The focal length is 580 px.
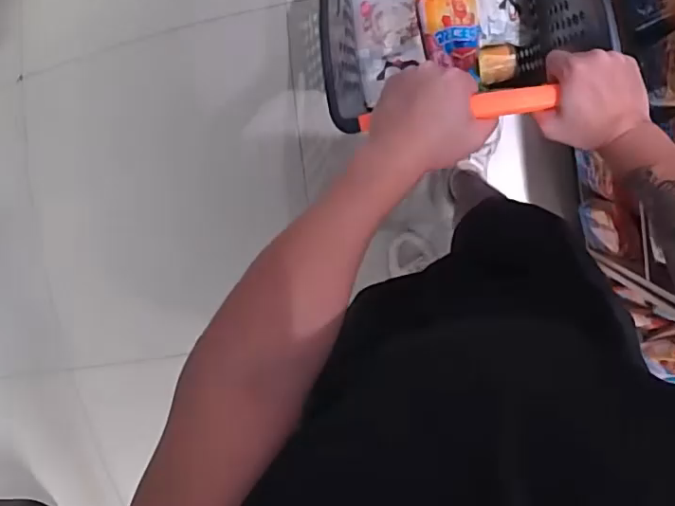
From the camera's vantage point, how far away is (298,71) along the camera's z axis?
1.353 metres

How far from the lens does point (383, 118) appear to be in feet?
1.600

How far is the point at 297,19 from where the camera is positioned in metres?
1.343

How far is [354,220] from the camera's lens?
442 millimetres

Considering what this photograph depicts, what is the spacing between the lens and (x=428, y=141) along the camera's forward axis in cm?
47.0

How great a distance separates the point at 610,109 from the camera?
451 mm

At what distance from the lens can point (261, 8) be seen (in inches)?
51.23

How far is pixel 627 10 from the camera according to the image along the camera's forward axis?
810 millimetres
